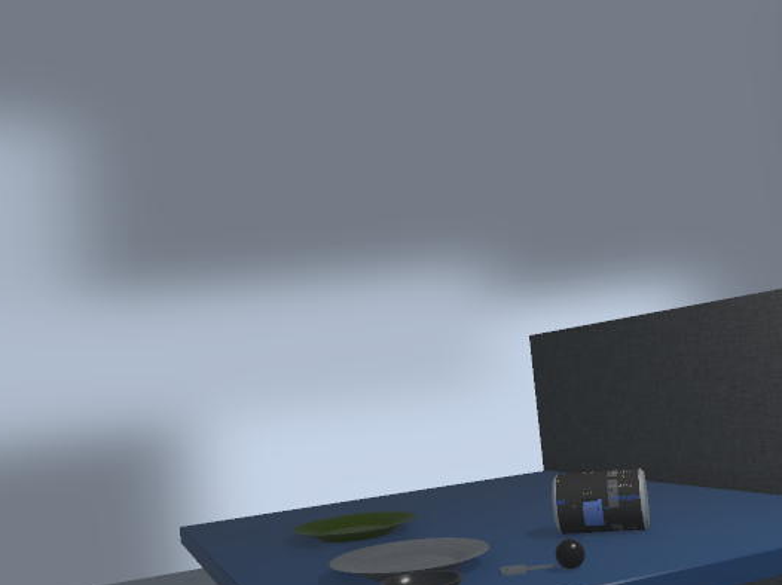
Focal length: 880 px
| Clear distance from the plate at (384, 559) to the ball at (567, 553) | 80 mm |
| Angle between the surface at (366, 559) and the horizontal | 20° |
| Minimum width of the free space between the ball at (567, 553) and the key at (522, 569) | 9 mm |
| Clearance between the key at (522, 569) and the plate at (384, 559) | 25 mm |
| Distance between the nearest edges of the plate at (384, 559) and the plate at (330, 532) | 115 mm |
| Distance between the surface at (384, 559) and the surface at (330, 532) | 272 mm |
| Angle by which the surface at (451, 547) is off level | 20° |
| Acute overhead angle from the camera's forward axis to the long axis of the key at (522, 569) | 87° |
